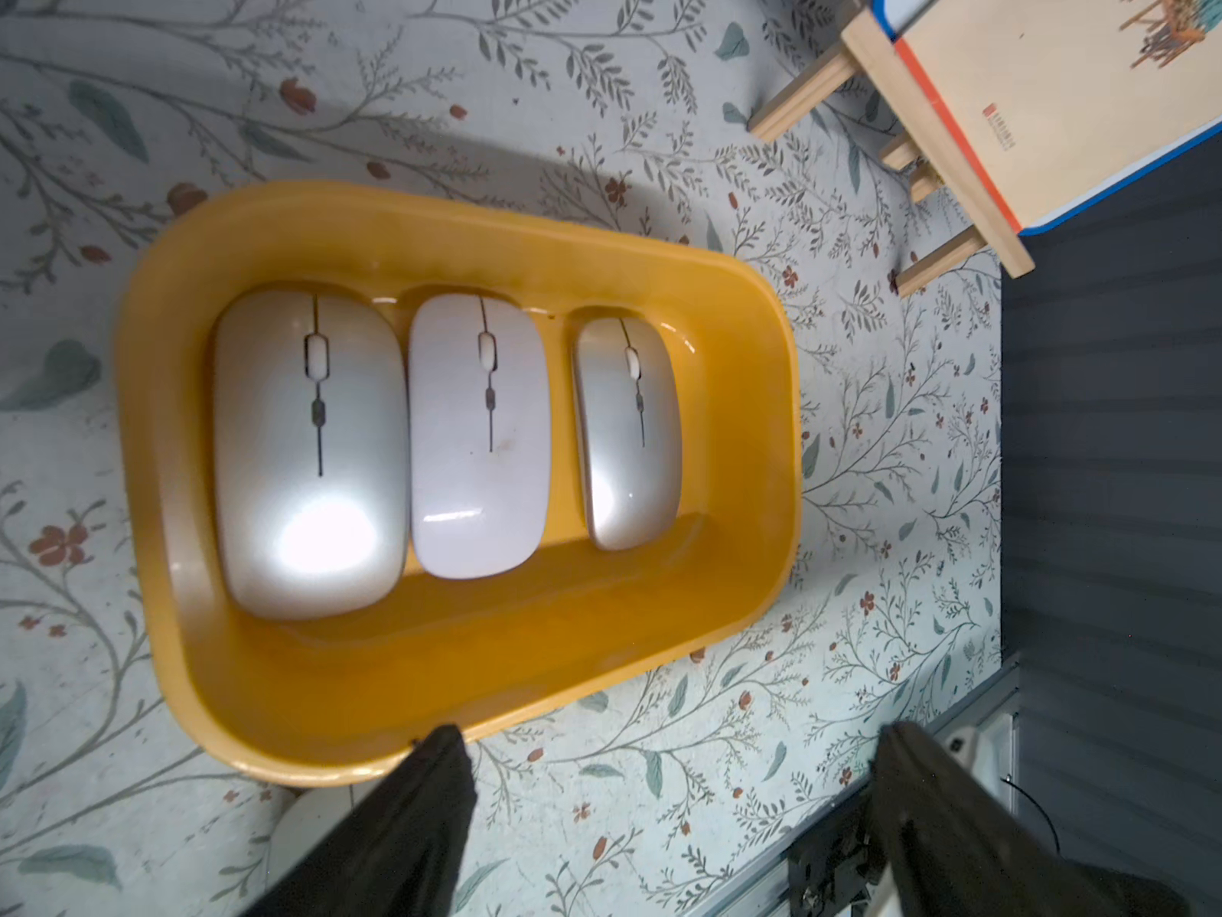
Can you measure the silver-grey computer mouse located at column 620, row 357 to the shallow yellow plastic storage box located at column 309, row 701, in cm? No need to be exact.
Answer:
17 cm
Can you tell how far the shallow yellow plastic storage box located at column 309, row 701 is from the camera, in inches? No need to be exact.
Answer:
6 in
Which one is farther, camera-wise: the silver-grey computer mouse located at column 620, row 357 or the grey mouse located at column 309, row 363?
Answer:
the silver-grey computer mouse
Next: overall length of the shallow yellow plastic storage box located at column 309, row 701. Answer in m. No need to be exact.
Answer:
0.24 m
